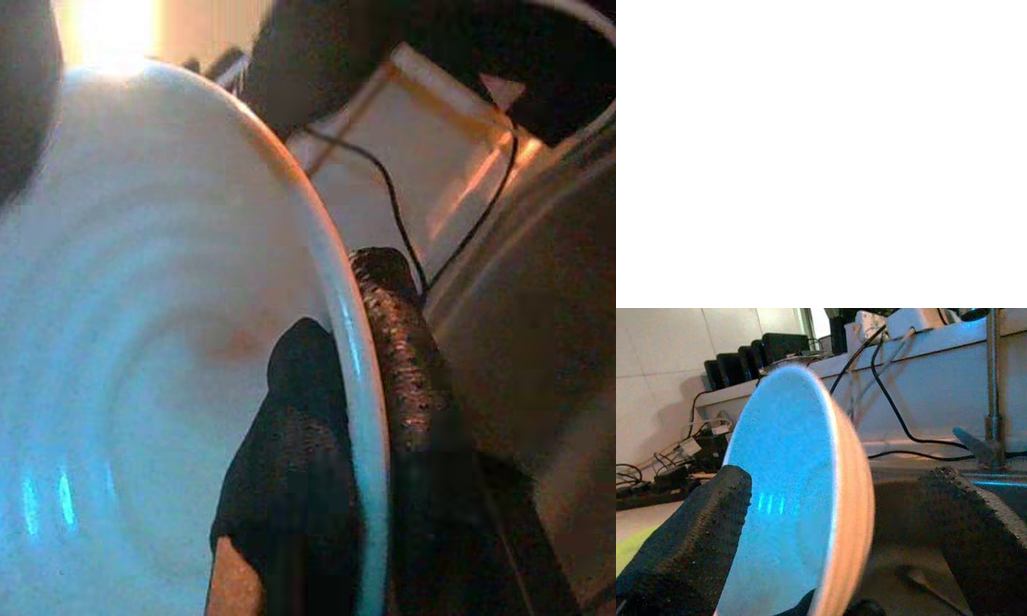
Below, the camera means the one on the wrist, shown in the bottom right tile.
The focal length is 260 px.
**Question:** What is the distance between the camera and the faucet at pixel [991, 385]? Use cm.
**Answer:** Approx. 39.1 centimeters.

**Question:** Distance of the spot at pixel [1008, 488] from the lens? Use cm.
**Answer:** Approx. 38.5 centimeters.

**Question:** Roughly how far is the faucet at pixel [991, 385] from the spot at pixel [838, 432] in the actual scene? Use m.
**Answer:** Approx. 0.400 meters.

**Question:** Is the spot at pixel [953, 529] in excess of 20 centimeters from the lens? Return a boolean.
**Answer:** False

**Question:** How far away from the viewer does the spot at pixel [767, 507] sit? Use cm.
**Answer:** Approx. 21.4 centimeters.

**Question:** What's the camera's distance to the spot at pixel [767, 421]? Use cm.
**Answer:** Approx. 20.5 centimeters.

